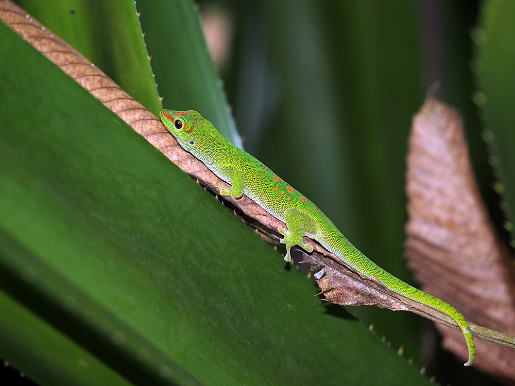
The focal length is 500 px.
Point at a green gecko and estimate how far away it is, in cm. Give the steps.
Location: (288, 205)
Endpoints: (162, 112), (474, 346)
Size in the image = sqrt((474 - 162)^2 + (346 - 112)^2) = 390 px
Real size: about 20.5 cm
Distance = focal length * real size / size in the image = 500 * 20.5 / 390 = 26.3 cm
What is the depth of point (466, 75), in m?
0.33
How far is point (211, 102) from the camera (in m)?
0.25
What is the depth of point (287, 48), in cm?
29.3
